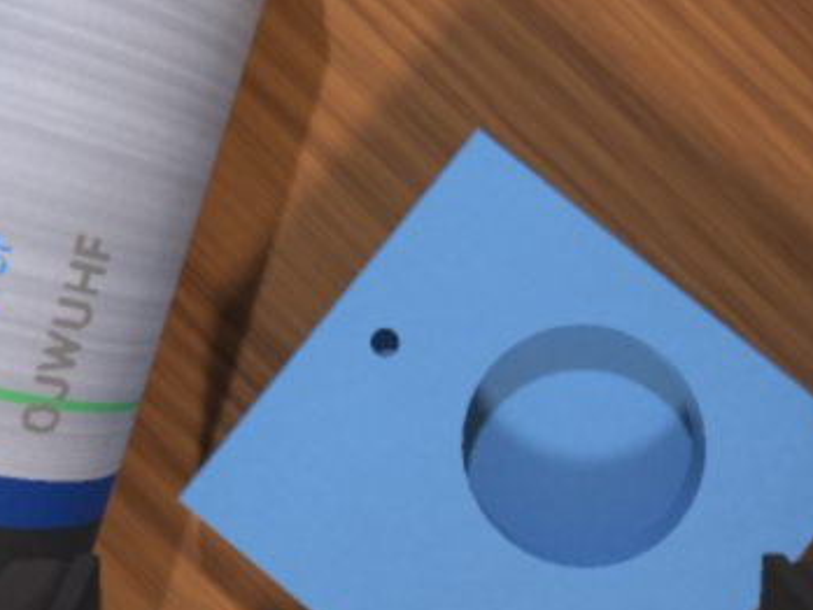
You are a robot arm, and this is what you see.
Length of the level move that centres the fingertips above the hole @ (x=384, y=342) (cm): 2.2
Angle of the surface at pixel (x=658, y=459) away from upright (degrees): 90
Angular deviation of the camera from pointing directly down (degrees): 2
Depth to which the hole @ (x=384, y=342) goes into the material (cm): 0.5
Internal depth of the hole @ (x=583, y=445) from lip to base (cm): 1.0
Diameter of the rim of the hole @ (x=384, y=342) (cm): 0.5
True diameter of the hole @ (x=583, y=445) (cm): 3.9
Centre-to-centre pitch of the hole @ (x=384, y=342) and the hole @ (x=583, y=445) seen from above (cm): 3.5
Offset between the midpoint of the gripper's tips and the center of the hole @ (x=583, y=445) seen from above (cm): 2.6
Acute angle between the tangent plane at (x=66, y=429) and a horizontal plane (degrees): 54
